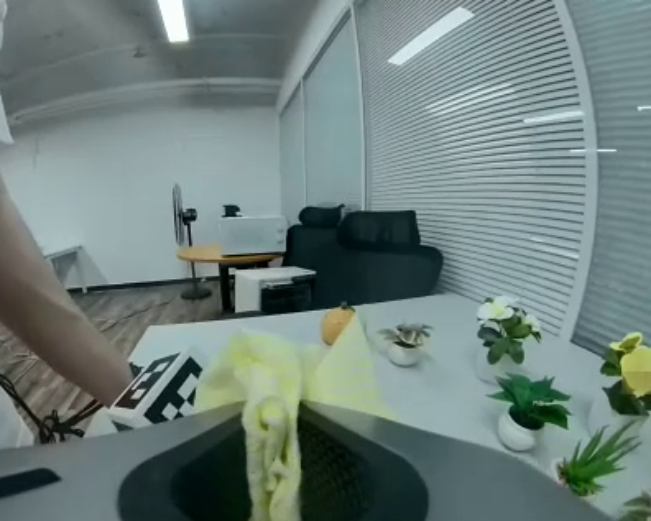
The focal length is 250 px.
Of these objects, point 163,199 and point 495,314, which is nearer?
point 495,314

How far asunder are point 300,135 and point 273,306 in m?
2.129

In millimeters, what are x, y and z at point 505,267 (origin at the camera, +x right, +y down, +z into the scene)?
(577, 14, 734)

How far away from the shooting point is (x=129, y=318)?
2039 millimetres

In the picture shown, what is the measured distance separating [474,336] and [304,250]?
3.864 feet

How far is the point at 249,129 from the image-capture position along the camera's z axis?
3281mm

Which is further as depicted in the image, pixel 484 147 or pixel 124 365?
pixel 484 147

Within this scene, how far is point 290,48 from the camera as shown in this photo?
8.170 ft

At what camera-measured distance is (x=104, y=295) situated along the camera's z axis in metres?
2.616

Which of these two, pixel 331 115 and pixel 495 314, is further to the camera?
pixel 331 115

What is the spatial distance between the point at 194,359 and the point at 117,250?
383.2 cm

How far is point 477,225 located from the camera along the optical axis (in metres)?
0.827

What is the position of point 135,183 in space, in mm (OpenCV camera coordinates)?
(-2552, -1124, 2733)

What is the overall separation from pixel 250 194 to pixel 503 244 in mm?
3294

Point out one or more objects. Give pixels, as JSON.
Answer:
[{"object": "yellow cloth", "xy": [278, 418]}]

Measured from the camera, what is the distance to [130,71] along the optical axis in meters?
2.168

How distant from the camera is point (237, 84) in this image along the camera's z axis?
2847 millimetres

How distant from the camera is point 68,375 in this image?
0.131m
